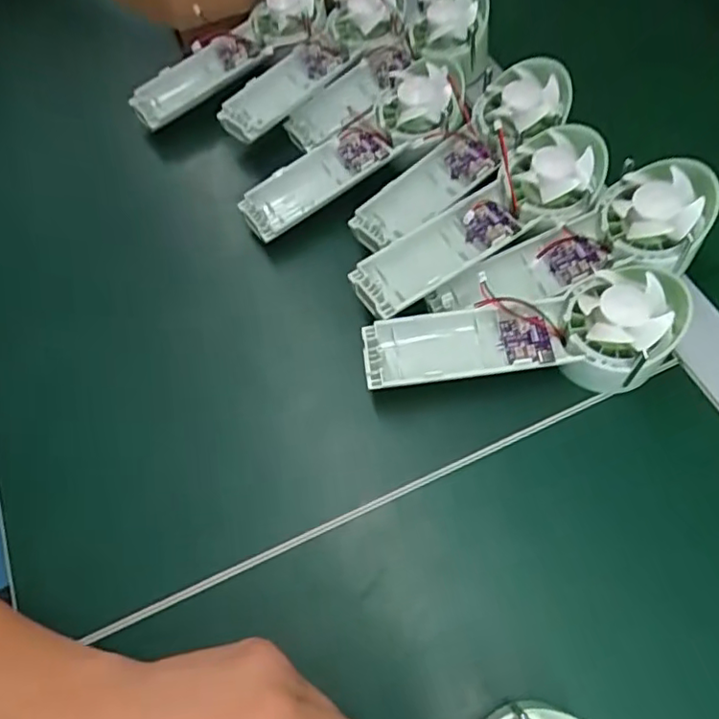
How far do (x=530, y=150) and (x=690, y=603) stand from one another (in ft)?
0.96

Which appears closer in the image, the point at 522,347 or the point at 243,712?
the point at 243,712

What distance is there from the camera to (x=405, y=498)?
1.106 feet

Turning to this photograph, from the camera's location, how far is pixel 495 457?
1.133 feet

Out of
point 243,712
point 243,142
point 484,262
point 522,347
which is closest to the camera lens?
point 243,712

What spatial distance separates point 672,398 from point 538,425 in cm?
8.0

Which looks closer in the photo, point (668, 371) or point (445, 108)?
point (668, 371)

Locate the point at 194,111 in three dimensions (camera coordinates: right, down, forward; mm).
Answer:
(-126, -189, 462)

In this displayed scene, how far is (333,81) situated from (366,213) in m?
0.14

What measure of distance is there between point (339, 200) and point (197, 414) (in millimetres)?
833

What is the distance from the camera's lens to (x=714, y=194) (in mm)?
346

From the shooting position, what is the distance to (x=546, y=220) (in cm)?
37.7

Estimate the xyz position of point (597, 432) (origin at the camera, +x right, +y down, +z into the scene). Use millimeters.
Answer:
(138, 43, 351)

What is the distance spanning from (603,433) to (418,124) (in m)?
0.24

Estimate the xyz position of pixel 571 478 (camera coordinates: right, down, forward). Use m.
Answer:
(0.123, 0.069, 0.352)

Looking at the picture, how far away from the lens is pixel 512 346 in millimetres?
344

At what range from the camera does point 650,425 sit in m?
0.35

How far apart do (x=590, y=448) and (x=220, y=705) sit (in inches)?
9.28

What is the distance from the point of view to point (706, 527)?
1.159ft

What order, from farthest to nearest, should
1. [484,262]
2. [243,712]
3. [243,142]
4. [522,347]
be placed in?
[243,142]
[484,262]
[522,347]
[243,712]

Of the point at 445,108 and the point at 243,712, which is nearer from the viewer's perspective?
the point at 243,712

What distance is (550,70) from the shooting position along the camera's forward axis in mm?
411

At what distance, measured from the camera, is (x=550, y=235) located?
1.233 ft
